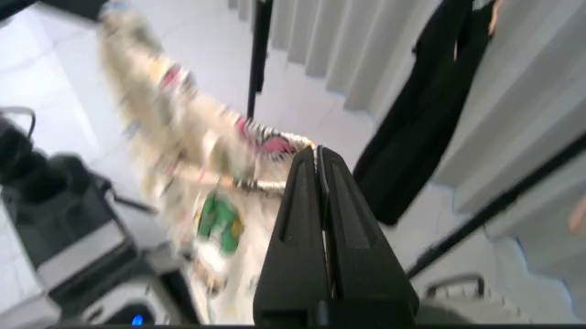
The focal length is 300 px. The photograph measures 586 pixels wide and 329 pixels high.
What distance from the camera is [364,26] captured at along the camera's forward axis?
4.654ft

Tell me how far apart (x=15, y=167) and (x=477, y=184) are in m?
1.454

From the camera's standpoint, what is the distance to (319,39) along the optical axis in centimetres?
167.0

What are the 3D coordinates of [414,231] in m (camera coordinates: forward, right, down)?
(1.272, 0.527, 0.287)

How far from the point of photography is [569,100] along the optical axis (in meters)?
0.914

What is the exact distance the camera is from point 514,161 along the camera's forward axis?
42.68 inches

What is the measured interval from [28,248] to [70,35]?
1.692 metres

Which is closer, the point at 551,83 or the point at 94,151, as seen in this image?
the point at 551,83

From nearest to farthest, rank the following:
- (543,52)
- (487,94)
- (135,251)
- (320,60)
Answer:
1. (135,251)
2. (543,52)
3. (487,94)
4. (320,60)

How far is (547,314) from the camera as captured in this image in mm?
1124

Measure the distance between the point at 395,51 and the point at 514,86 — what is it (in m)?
0.535

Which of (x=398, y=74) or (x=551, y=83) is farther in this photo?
(x=398, y=74)

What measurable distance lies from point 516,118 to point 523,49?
0.772 ft

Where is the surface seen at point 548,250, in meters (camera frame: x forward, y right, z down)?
(1.140, 0.998, 0.335)

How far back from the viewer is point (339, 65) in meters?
1.630

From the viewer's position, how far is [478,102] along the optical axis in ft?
3.786

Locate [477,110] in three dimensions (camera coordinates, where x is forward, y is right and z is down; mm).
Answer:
(1149, 724, -212)

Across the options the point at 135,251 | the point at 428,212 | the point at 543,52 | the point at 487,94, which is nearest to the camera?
the point at 135,251

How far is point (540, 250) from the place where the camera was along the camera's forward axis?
1.172m

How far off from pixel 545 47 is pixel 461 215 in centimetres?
73.1

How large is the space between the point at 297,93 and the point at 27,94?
1.317 m

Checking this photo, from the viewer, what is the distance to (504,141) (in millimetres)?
1126

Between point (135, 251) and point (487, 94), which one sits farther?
point (487, 94)
